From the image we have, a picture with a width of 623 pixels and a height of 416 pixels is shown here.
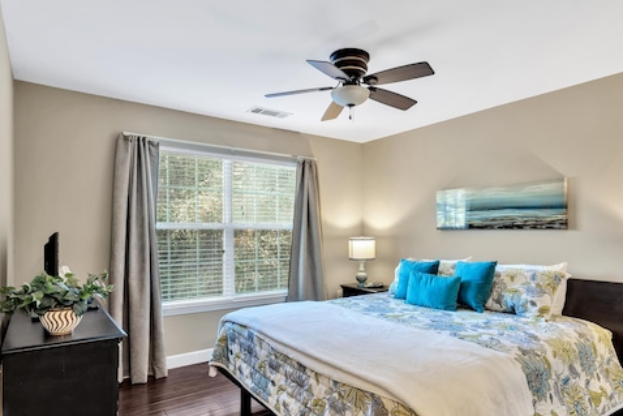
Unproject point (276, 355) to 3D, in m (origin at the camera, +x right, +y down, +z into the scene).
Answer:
(-0.21, 0.89, 2.45)

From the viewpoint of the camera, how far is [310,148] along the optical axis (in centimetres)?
497

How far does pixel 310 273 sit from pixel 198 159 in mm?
1745

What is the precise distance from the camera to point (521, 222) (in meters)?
3.54

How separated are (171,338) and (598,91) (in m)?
4.25

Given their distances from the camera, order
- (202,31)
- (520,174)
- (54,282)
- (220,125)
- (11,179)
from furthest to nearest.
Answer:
(220,125)
(520,174)
(11,179)
(202,31)
(54,282)

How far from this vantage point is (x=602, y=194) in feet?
10.1

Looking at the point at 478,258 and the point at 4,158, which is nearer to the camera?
the point at 4,158

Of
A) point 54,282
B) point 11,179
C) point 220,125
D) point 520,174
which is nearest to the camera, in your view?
point 54,282

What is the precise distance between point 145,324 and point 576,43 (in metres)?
3.88

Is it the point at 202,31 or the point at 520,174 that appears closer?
the point at 202,31

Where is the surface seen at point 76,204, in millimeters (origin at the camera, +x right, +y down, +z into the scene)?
(-1982, -26, 3580)

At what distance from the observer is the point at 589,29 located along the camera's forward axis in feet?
7.86

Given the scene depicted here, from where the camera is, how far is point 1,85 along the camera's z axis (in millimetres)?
2413

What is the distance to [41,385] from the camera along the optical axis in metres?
1.81

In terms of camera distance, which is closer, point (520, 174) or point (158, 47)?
point (158, 47)

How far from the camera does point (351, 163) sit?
5.33 m

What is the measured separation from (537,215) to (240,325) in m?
2.60

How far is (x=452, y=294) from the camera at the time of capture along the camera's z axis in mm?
3163

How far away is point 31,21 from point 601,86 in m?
3.85

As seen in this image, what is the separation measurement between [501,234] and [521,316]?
102 cm

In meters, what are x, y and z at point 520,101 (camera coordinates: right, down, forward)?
(1.86, -0.95, 3.65)

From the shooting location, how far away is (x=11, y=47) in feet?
9.18
